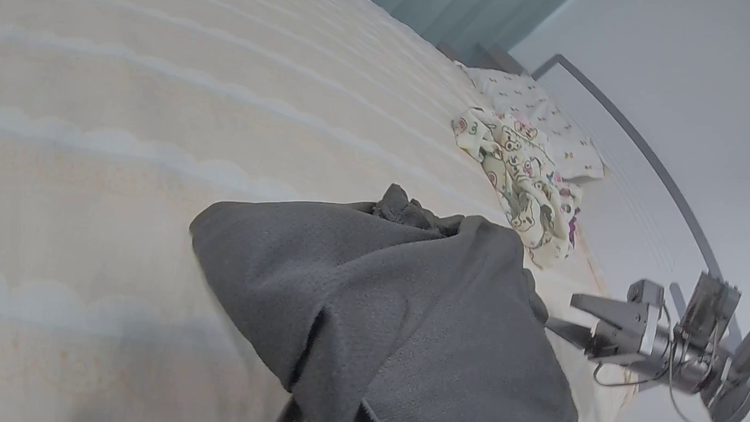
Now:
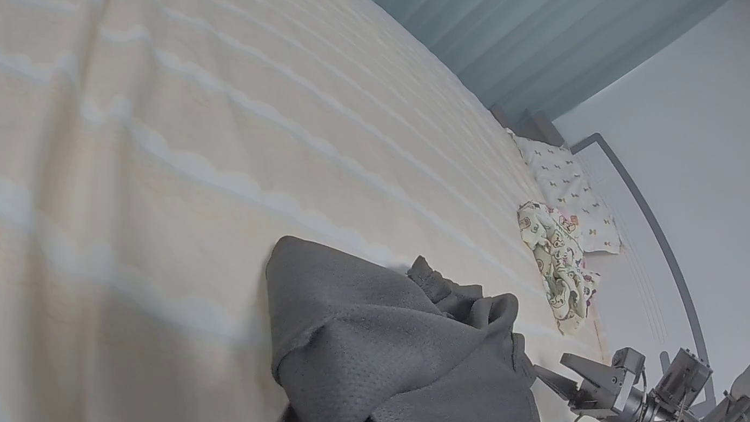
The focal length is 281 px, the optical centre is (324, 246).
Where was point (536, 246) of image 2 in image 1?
[482, 155]
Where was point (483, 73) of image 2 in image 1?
[420, 9]
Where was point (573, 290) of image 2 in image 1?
[544, 204]
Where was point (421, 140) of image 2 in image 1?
[234, 17]
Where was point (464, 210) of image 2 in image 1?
[300, 82]
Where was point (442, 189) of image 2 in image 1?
[247, 55]
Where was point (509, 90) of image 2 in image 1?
[453, 25]
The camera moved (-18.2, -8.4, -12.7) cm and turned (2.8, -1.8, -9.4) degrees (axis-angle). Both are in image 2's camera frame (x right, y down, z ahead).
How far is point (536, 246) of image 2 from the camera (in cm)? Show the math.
Same point in image 1: (482, 155)
Lens distortion: too large to triangulate
Estimated depth ≈ 54.0 cm
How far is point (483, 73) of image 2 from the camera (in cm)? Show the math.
Same point in image 1: (420, 9)
Lens distortion: too large to triangulate
Estimated depth ≈ 129.6 cm
